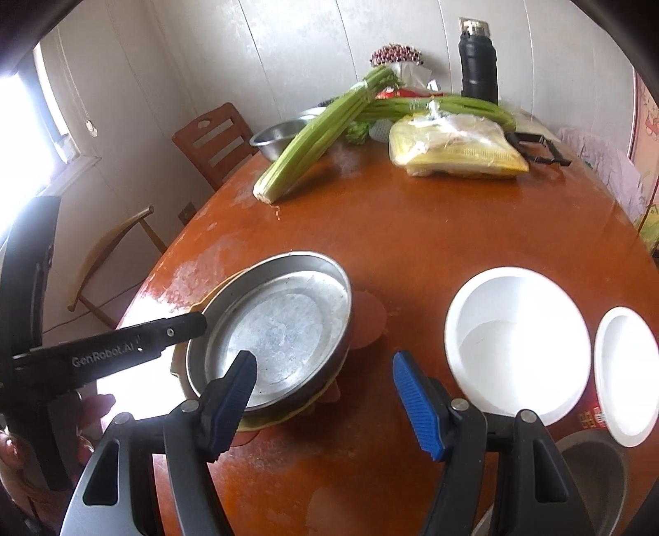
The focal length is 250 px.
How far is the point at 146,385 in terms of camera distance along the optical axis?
0.217 m

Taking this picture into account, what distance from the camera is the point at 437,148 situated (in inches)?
11.02

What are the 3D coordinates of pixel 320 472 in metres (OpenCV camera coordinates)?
(-0.004, 0.128, 0.142)

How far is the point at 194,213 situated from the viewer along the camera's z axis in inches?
45.54

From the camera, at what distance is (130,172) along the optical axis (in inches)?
29.76

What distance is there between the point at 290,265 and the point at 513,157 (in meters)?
0.351

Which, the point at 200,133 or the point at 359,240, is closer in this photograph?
the point at 359,240

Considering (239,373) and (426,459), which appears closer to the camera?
(239,373)

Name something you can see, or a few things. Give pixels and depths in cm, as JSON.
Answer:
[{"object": "table", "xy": [412, 231], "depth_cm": 26.4}]

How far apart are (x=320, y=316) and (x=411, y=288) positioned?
0.093 metres

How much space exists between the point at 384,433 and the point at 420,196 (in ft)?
0.920

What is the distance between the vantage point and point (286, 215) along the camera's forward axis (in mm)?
340

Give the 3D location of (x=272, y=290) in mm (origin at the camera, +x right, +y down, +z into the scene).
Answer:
(-47, 2, 217)

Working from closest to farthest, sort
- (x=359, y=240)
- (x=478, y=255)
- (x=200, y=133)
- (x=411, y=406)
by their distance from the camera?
(x=411, y=406)
(x=478, y=255)
(x=359, y=240)
(x=200, y=133)

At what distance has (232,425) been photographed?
0.251 ft

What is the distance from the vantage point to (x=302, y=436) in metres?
0.162

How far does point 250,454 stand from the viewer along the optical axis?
0.158 metres

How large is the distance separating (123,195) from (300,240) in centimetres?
99.3
